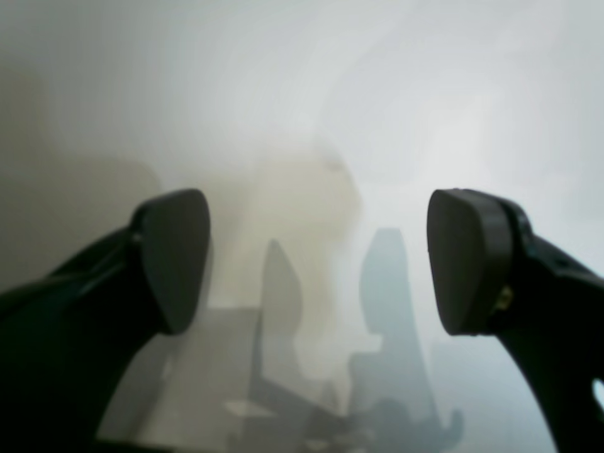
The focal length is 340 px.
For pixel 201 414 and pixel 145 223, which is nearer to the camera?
pixel 145 223

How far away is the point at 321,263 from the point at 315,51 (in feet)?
0.330

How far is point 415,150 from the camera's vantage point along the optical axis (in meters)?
0.154

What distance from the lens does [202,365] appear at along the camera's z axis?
177mm

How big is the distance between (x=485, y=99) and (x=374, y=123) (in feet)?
0.165

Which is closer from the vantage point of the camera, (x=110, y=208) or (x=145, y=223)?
(x=145, y=223)

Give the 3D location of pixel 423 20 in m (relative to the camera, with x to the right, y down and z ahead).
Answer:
(0.056, -0.094, 0.153)

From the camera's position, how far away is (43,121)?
196 millimetres

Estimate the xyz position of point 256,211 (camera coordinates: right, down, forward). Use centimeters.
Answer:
(-2.2, -0.8, 17.0)

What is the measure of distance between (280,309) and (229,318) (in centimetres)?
2.7

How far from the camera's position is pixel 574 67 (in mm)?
141

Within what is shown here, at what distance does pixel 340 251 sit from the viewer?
0.531 feet

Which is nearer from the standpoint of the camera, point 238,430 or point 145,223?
point 145,223

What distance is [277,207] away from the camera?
0.168m

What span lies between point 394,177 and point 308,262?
0.057 meters

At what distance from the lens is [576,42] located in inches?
5.55

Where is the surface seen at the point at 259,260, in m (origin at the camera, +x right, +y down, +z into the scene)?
(-0.021, 0.017, 0.171)

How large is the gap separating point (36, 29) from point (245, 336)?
0.202m

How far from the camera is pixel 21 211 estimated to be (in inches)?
7.97

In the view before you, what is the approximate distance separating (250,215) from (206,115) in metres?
0.055

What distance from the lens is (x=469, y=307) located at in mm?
73
